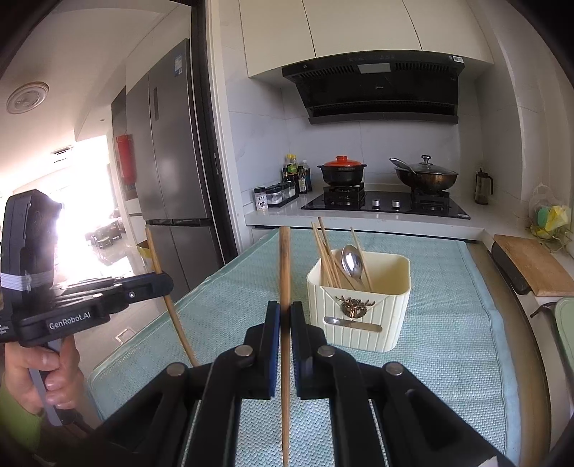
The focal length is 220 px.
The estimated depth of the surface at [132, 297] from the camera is 14.0 centimetres.
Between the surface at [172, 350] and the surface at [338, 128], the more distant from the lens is the surface at [338, 128].
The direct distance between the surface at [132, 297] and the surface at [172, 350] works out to 31.1 centimetres.
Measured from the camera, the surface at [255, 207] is 108.7 centimetres away.
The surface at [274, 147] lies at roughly 122.0 centimetres from the camera.
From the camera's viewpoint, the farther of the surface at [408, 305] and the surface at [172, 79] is the surface at [172, 79].
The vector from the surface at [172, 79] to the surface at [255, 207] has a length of 89.1 centimetres.
